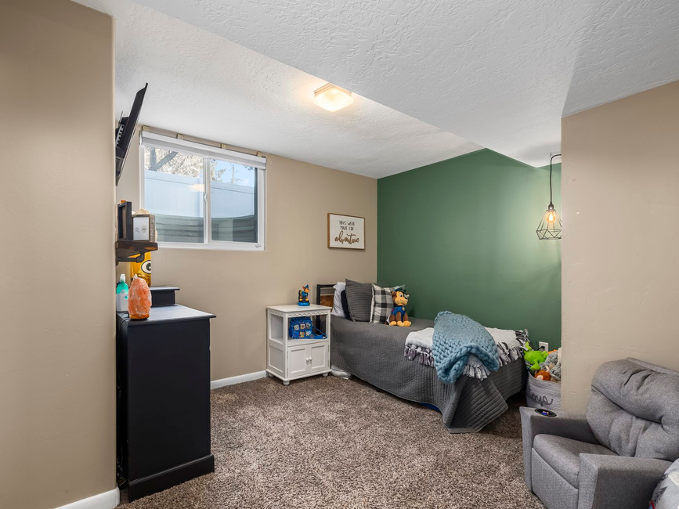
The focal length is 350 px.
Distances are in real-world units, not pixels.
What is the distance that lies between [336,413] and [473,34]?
8.61ft

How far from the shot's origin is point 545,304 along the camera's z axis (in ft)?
10.9

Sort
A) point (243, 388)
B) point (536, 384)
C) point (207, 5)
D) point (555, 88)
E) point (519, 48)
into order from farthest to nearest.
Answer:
point (243, 388) > point (536, 384) > point (555, 88) > point (519, 48) > point (207, 5)

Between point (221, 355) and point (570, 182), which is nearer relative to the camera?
point (570, 182)

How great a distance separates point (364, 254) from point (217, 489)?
11.2 feet

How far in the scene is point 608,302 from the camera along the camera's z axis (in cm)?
199

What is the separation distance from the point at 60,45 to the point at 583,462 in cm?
292

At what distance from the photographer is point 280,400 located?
9.98 ft

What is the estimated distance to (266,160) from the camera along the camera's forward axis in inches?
150

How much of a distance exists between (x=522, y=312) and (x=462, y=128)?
198 centimetres

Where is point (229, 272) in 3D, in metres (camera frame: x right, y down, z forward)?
(-1.14, 0.20, 3.52)

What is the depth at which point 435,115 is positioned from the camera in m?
2.31

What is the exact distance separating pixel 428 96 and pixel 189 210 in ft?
7.96

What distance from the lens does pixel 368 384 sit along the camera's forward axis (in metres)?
3.55

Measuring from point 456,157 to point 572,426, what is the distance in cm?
298

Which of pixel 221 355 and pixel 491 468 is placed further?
pixel 221 355

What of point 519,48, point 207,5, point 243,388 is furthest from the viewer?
point 243,388

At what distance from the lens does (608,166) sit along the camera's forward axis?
2016 mm

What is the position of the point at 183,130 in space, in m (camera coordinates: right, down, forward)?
(-1.43, -1.12, 3.17)

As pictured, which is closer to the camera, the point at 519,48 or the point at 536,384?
the point at 519,48

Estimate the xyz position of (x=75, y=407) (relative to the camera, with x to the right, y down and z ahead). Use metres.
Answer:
(-1.24, 0.72, 1.55)

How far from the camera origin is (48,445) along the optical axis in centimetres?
148

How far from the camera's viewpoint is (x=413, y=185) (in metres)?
4.48
